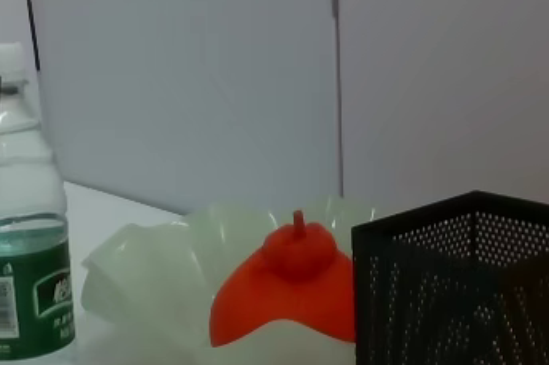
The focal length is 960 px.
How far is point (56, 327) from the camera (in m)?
0.481
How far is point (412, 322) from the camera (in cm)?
35.8
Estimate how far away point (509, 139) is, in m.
0.537
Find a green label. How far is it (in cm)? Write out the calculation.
Location: (15, 300)
Opposite edges: (10, 257), (18, 358)
Size in pixels = √((18 - 10)² + (358 - 257)²) = 101 px
True size ≈ 5.2 cm
Distance = focal length · true size / size in pixels = 960 · 5.2 / 101 = 49.4 cm
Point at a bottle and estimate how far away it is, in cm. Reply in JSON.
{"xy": [7, 228], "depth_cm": 46.1}
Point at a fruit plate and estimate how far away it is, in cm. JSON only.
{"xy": [152, 284], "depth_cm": 56.4}
